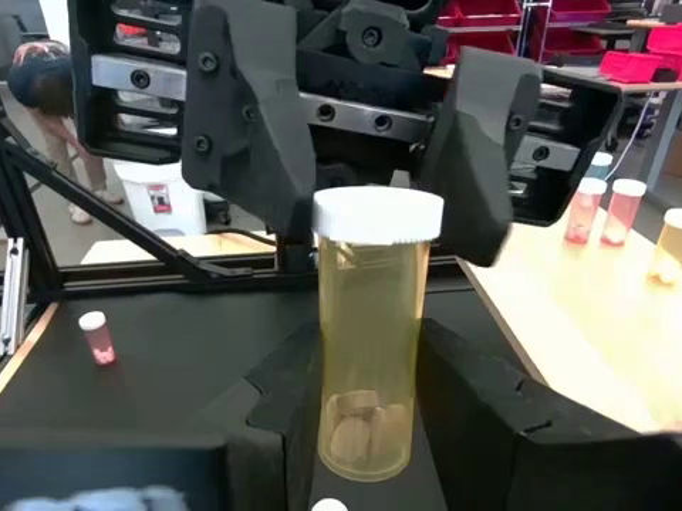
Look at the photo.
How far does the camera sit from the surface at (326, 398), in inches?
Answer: 3.9 in
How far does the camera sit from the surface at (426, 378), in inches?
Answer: 3.6 in
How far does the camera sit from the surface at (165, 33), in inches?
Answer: 6.1 in
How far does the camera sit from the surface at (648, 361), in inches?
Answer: 12.8 in
